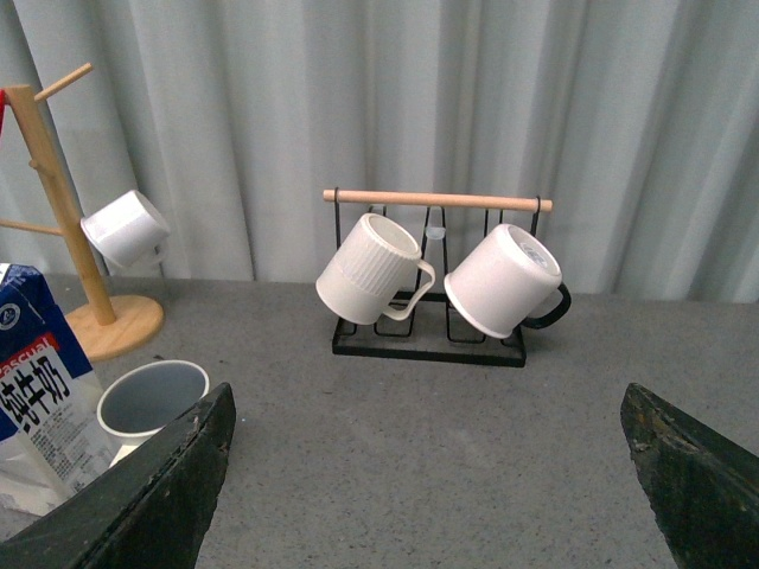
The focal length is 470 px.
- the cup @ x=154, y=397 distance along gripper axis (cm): 22
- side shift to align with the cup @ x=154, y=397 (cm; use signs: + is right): -20
